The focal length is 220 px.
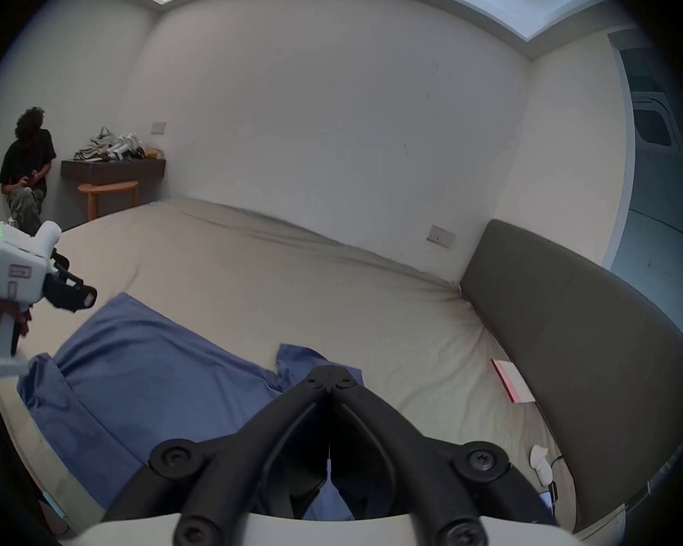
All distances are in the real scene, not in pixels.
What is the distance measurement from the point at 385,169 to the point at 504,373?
114.6cm

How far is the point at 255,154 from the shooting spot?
1.161m

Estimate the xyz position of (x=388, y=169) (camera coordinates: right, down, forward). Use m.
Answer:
(0.271, -0.585, 1.152)

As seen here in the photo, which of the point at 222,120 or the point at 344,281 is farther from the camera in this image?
the point at 222,120

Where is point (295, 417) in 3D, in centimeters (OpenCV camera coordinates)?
(-1.6, 5.2, 6.7)

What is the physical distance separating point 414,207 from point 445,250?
33.8 centimetres

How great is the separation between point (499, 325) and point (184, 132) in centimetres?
224.0

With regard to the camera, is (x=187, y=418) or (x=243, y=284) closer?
(x=187, y=418)

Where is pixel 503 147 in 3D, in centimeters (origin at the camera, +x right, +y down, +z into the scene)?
(102.2, -78.0, 99.8)

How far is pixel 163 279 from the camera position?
50.4 cm

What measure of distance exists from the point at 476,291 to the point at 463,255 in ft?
0.912

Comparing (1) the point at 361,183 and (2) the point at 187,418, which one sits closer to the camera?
(2) the point at 187,418

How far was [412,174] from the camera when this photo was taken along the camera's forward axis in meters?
1.149

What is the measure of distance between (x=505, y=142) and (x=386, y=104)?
78.7 centimetres

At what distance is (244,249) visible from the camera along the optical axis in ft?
2.784

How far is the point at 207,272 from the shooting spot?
0.619 meters

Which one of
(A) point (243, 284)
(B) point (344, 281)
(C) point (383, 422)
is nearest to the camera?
(C) point (383, 422)

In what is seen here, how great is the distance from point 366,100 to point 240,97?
0.781 metres

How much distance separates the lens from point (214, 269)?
0.647 metres

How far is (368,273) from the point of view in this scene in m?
1.028

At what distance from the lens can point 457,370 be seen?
57.9 cm

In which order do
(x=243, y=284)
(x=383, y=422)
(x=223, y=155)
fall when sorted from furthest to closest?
1. (x=223, y=155)
2. (x=243, y=284)
3. (x=383, y=422)

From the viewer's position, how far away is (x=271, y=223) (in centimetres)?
121.7
